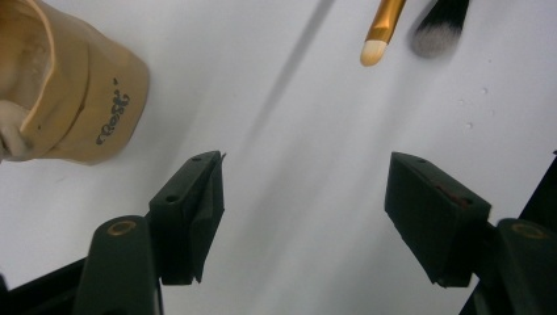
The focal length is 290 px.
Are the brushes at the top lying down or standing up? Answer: lying down
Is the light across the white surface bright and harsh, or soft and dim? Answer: soft and fairly dim
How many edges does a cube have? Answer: twelve edges
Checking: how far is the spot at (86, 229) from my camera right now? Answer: 20.3 cm
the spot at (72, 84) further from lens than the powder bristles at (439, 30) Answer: no
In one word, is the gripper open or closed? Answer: open
